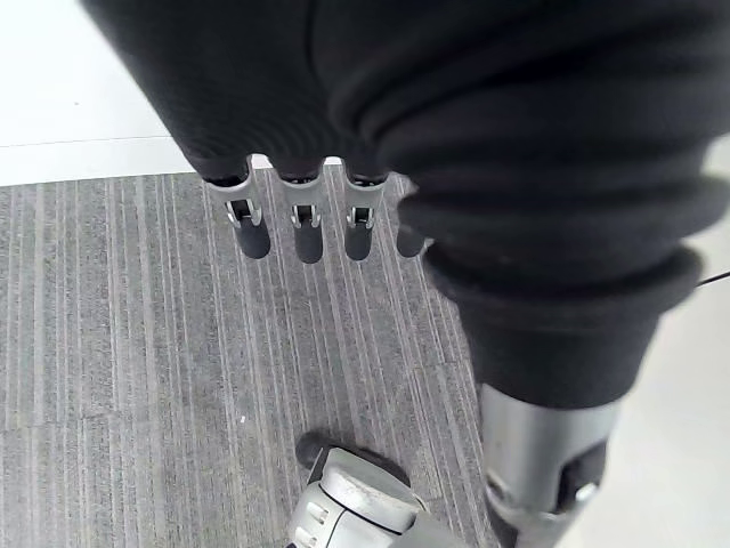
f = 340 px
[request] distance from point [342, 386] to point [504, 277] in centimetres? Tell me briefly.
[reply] Around 55.0 cm, point to point.
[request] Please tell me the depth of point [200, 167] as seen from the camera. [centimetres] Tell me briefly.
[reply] Approximately 10.3 cm.
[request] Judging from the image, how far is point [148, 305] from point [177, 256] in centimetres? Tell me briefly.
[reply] About 9.1 cm.
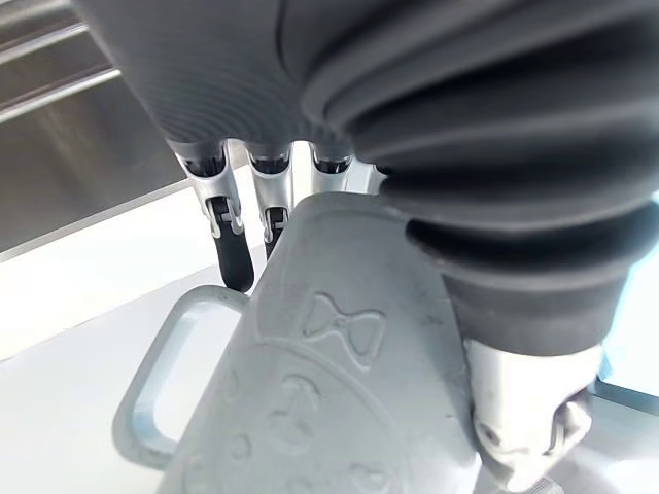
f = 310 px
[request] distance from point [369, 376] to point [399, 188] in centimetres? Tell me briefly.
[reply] Around 4.4 cm, point to point.
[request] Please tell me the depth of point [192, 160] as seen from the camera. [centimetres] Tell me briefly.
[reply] Approximately 11.6 cm.
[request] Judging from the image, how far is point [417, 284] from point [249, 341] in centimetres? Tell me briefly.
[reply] About 4.6 cm.
